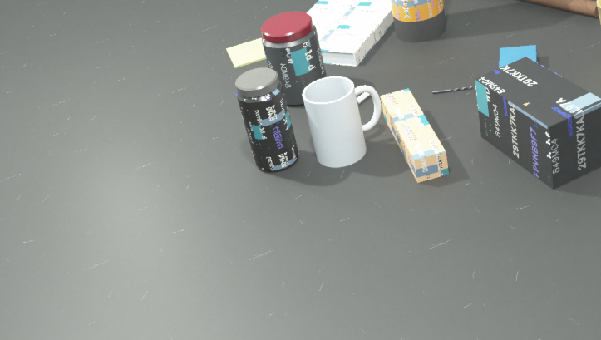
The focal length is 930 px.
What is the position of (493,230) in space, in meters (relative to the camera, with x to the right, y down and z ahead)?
(0.238, 0.075, 1.152)

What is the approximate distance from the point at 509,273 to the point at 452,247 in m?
0.084

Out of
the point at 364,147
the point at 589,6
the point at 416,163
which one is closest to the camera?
the point at 416,163

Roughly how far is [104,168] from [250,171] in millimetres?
252

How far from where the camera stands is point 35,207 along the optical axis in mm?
1409

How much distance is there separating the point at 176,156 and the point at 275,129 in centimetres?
20.9

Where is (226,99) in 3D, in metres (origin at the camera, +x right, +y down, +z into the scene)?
(-0.124, -0.119, 1.565)

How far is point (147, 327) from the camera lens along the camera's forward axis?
113.3cm

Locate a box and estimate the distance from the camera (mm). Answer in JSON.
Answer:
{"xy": [542, 121], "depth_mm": 1151}

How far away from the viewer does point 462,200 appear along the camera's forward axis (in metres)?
1.212

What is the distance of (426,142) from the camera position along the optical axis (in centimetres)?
126.9

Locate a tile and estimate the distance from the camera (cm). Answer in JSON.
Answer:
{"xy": [246, 53], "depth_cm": 168.2}

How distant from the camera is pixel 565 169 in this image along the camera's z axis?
1.185 metres

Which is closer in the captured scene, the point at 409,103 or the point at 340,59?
the point at 409,103

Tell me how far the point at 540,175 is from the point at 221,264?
1.406 ft

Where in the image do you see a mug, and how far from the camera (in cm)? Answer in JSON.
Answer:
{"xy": [337, 120], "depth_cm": 128.8}

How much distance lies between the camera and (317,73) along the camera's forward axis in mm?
1474

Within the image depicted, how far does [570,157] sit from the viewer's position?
3.870ft

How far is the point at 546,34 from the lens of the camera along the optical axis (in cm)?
152.5
